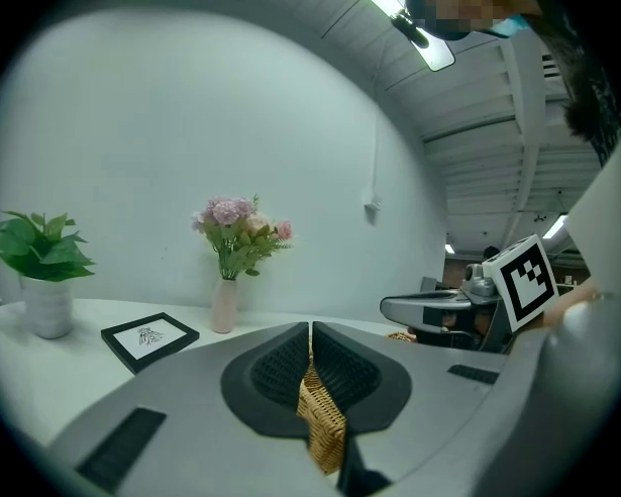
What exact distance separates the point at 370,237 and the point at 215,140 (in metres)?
0.82

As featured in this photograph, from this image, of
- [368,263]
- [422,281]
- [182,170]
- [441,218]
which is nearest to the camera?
[182,170]

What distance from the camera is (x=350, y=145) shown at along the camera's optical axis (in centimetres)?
72.1

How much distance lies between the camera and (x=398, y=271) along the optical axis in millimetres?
1019

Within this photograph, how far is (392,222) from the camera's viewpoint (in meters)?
0.94

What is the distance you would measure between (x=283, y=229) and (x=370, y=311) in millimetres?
789

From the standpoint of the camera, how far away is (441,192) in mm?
1817

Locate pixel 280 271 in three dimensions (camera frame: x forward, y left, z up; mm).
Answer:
(543, 110, -82)

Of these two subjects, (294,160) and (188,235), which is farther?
(294,160)

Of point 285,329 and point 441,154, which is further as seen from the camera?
point 441,154

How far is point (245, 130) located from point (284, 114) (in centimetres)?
19.8

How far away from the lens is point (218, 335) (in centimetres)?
29.2

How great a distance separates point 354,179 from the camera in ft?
2.42

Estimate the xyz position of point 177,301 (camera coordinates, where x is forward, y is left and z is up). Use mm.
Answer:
(360, 400, -159)

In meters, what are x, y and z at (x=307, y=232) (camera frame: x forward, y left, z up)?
(0.599, 0.012, 0.062)

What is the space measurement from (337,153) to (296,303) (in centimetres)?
71.8

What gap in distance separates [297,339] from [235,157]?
1.835 feet

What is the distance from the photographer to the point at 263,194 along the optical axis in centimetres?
49.7

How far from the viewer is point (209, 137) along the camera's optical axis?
0.38 meters

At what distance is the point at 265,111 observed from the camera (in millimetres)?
472

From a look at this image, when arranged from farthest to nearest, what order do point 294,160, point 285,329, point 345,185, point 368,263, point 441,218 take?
point 441,218
point 368,263
point 345,185
point 294,160
point 285,329

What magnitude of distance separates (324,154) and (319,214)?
29.0cm

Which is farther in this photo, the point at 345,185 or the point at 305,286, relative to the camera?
the point at 345,185
